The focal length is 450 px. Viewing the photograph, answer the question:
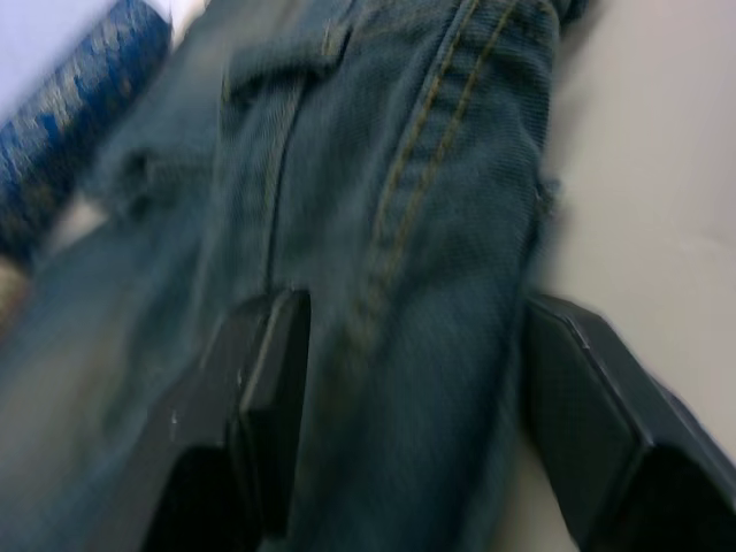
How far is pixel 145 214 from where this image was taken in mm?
206

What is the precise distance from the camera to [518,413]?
0.08 meters

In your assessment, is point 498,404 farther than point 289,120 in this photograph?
No

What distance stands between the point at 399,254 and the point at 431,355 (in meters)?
0.02

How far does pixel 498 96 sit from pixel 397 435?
0.07m

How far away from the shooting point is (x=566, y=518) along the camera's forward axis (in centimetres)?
6.8

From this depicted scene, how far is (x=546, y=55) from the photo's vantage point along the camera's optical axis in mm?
100

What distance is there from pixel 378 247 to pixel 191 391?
0.05 m

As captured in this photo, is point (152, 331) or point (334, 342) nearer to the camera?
point (334, 342)

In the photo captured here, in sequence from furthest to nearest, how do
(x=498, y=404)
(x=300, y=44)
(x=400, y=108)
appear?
(x=300, y=44)
(x=400, y=108)
(x=498, y=404)

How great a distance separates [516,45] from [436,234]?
48mm

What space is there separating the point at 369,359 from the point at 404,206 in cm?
3.2

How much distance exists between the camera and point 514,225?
0.09 metres

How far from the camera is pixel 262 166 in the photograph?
0.13m

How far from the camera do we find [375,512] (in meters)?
0.08

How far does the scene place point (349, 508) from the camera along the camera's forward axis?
3.22 inches

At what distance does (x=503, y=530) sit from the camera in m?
0.07

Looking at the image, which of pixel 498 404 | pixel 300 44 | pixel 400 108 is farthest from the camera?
pixel 300 44

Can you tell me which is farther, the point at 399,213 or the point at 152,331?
the point at 152,331

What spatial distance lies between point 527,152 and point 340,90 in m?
0.06

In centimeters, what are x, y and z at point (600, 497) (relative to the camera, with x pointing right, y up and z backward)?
(3.2, -3.1, -6.2)

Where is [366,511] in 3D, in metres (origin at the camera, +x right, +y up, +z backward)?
(0.000, -0.042, -0.079)

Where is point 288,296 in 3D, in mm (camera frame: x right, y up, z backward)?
(-14, -4, -78)
